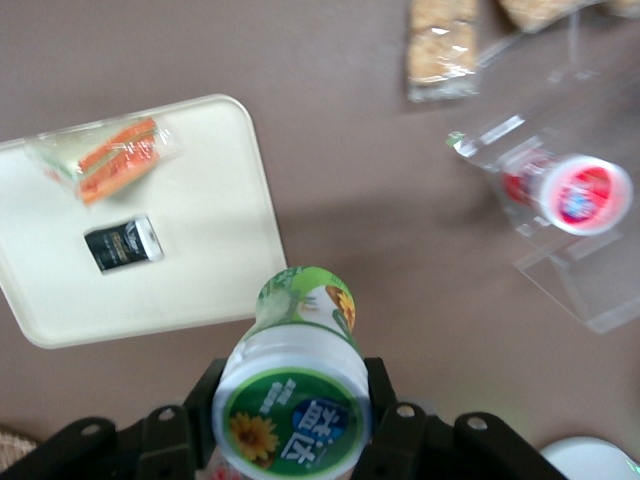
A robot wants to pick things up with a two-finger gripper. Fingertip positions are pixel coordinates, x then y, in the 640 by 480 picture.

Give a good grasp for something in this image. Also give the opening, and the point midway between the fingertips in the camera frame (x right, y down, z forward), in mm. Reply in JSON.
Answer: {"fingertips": [[110, 214], [136, 273]], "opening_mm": 80, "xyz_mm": [-253, 5, 484]}

